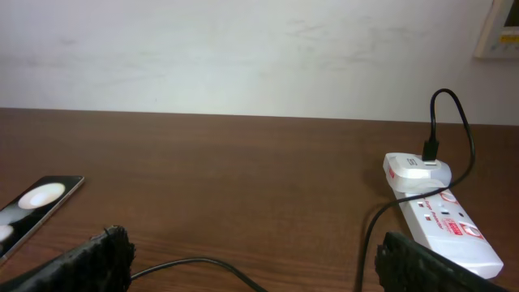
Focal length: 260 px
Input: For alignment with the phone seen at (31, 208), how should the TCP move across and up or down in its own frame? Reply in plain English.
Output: You'd move 12 in to the left and 6 in down.
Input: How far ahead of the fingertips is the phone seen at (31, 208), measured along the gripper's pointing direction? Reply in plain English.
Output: I'd say 9 in.
